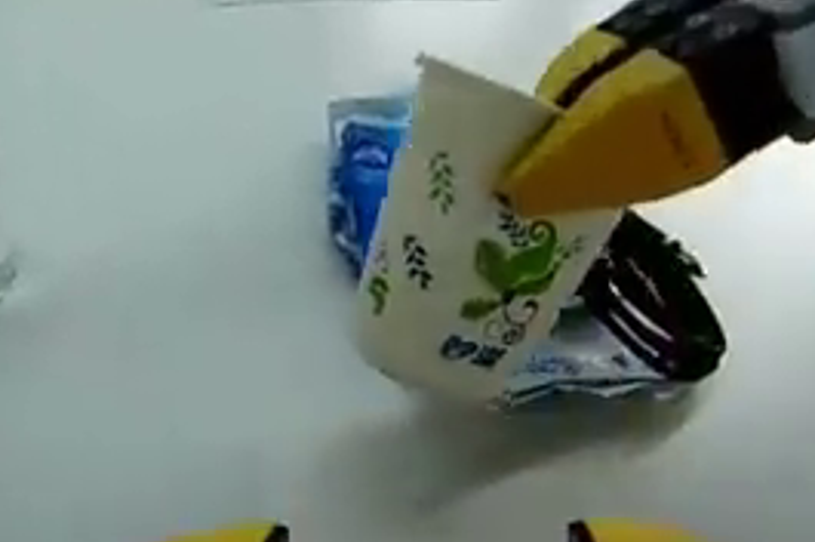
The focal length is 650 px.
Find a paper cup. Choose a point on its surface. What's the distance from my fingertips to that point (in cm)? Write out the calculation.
Where the fingertips would meet: pixel (416, 490), depth ≈ 12.4 cm
Paper cup: pixel (459, 278), depth ≈ 15.7 cm
Ahead = object depth - fingertip depth = 15.7 - 12.4 = 3.3 cm
Right of the fingertips ≈ 1.0 cm
Down from the fingertips ≈ -4.1 cm
Total distance = √(ahead² + right² + down²) = √(3.3² + 1.0² + (-4.1)²) = 5.4 cm
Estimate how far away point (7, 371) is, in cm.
20.3
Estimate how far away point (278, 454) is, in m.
0.21
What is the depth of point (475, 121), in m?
0.14
